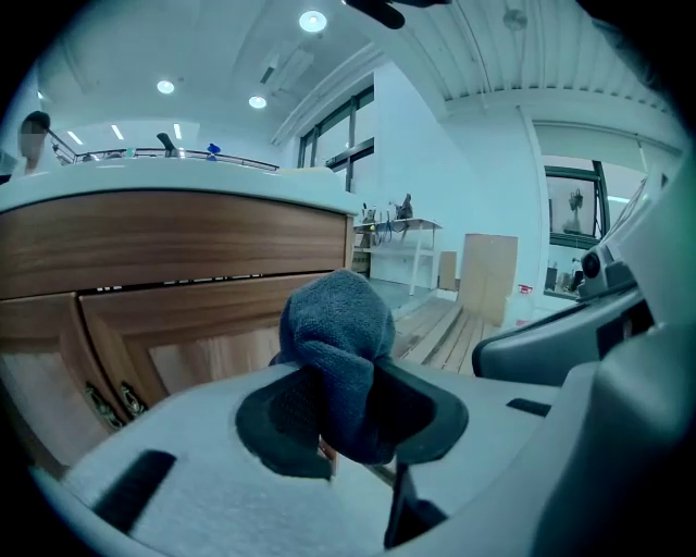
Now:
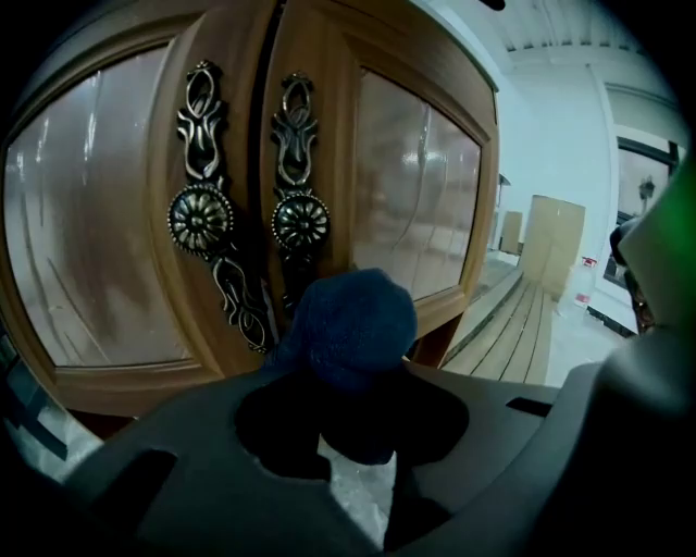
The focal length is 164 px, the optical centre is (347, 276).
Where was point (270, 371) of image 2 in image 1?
on the gripper
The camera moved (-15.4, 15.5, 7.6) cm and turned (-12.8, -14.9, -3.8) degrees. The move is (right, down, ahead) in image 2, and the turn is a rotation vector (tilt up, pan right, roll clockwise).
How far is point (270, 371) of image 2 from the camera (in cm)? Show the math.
Match in image 1: it moves with the camera, so can't triangulate
Depth ~ 8.6 cm
